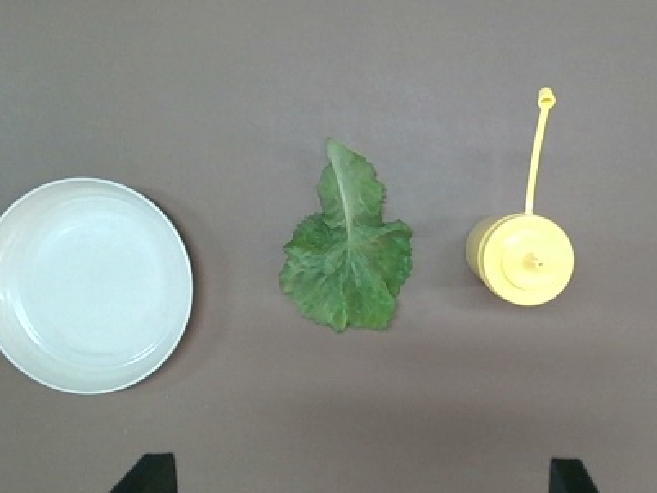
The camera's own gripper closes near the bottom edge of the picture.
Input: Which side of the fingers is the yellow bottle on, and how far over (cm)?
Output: 8.7 centimetres to the right.
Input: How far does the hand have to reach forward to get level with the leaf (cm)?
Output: 41.8 centimetres.
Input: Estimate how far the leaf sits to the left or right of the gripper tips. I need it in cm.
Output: 4.3 centimetres to the left.
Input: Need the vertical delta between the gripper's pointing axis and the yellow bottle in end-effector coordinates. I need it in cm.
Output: 2.3 centimetres up.
